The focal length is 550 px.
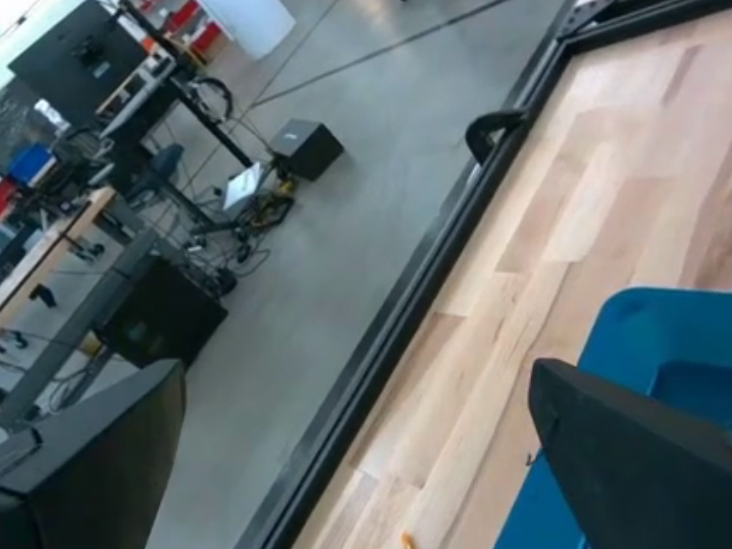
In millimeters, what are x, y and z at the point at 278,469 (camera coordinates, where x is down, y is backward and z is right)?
(696, -1939, -314)

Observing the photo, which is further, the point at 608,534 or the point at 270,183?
the point at 270,183

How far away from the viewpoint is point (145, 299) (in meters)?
2.637

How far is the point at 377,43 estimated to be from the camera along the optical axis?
431.2 centimetres

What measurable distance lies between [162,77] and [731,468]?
3.500 m

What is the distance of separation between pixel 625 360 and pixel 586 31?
1.629 feet

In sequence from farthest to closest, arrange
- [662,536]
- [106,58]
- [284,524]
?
[106,58] > [284,524] > [662,536]

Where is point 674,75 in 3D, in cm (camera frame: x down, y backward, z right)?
(-19.7, -58.2, 30.3)

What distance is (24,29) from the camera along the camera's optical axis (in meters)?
4.390

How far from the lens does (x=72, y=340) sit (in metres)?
2.663

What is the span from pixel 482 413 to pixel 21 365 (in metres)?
3.410

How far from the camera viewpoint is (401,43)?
157.35 inches

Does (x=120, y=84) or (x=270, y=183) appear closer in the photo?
(x=120, y=84)

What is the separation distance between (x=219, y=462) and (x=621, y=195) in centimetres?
203.0

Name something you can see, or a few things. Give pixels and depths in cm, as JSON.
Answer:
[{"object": "blue bin", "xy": [731, 340], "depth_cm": 34.9}]

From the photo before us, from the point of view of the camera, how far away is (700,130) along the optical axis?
0.514 meters

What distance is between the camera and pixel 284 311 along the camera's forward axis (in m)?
2.631

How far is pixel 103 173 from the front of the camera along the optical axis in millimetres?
3119
